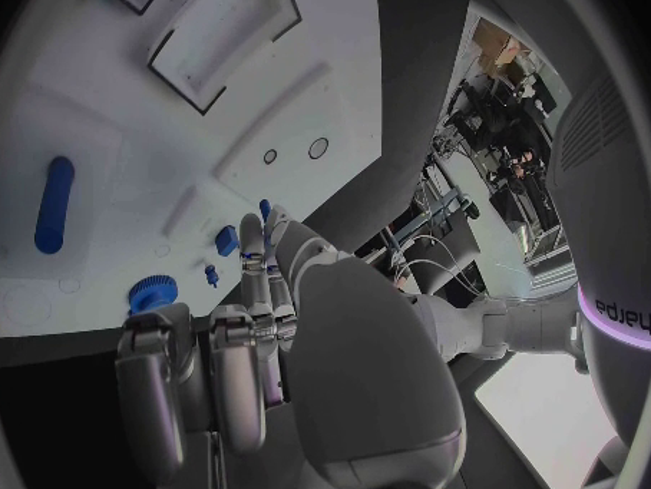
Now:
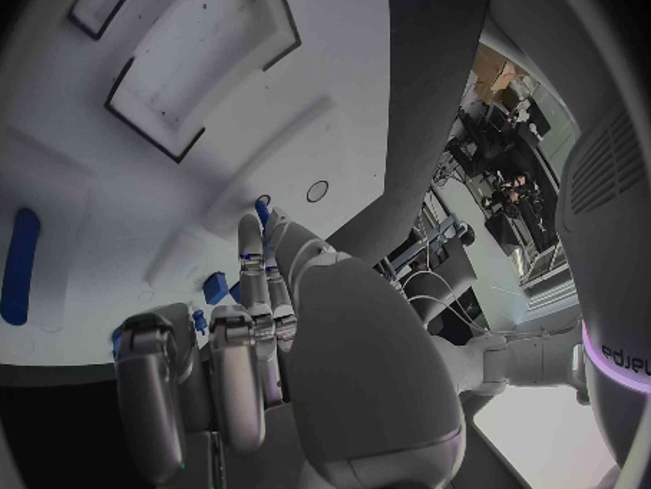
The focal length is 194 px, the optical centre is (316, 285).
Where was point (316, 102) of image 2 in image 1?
[315, 67]
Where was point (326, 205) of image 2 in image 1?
[326, 163]
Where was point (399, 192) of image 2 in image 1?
[397, 156]
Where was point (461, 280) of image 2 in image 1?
[464, 253]
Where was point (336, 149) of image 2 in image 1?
[334, 110]
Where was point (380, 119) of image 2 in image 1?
[374, 83]
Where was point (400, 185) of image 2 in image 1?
[398, 148]
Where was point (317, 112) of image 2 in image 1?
[317, 76]
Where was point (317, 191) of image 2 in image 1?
[318, 148]
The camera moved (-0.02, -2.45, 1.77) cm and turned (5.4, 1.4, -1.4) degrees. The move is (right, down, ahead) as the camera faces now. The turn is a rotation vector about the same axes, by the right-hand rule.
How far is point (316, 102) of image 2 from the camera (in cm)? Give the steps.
Same point in image 1: (315, 67)
Lens distortion: too large to triangulate
Estimated depth ≈ 10.0 cm
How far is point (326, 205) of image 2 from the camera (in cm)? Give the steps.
Same point in image 1: (326, 163)
Lens distortion: too large to triangulate
Estimated depth ≈ 19.9 cm
